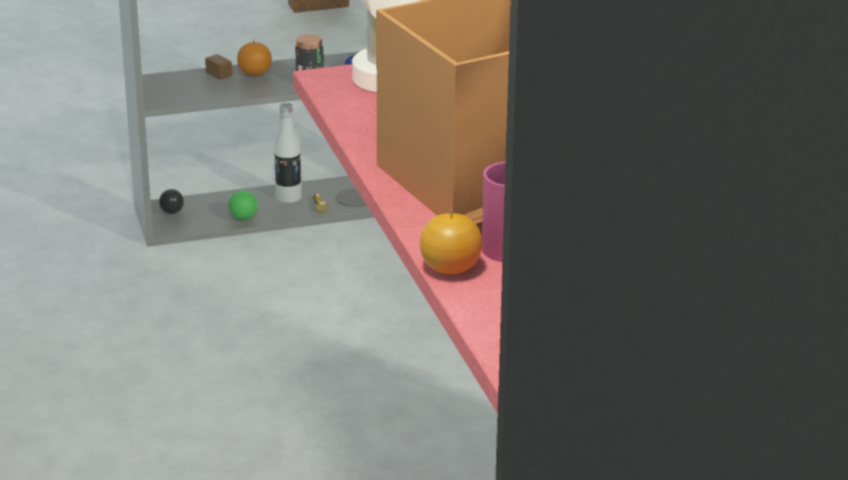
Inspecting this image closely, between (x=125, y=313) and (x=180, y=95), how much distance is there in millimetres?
505

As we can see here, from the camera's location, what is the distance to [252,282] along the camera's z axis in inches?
160.55

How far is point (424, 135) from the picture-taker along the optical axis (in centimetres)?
236.8

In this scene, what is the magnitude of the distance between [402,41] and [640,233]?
543 millimetres

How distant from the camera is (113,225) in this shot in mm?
4298

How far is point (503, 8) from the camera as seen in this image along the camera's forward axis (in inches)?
98.30

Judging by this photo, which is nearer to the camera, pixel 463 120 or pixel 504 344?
pixel 504 344

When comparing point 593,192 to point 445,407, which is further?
point 445,407

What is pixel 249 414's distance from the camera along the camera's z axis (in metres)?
3.64

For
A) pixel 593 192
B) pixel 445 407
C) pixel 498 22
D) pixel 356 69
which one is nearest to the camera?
pixel 593 192

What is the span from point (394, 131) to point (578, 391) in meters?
0.56

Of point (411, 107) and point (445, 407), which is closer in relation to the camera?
point (411, 107)

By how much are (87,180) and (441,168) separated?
7.533ft

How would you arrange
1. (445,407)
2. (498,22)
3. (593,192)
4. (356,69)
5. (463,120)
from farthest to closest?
(445,407)
(356,69)
(498,22)
(463,120)
(593,192)

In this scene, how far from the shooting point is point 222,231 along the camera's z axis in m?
4.25

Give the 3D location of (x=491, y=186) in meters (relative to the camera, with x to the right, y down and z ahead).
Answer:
(0.080, -0.063, 2.247)

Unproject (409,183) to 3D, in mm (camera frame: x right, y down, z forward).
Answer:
(-19, -72, 2437)

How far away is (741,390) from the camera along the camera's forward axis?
6.829ft

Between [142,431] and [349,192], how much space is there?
101.4 centimetres

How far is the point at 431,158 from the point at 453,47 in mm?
193

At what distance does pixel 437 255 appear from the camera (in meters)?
2.22

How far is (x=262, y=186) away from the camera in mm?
4440

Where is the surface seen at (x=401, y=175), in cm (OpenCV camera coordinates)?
(-2.9, -8.3, 245.2)
